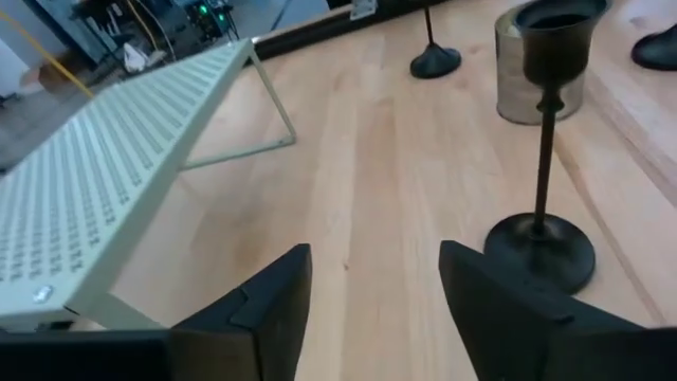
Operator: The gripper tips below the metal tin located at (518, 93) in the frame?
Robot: Yes.
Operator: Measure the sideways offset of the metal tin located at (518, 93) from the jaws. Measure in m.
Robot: That's 0.16 m to the right.
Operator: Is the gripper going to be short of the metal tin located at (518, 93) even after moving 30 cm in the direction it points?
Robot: No
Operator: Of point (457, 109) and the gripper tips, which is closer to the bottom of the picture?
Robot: The gripper tips are closer to the bottom edge than point (457, 109).
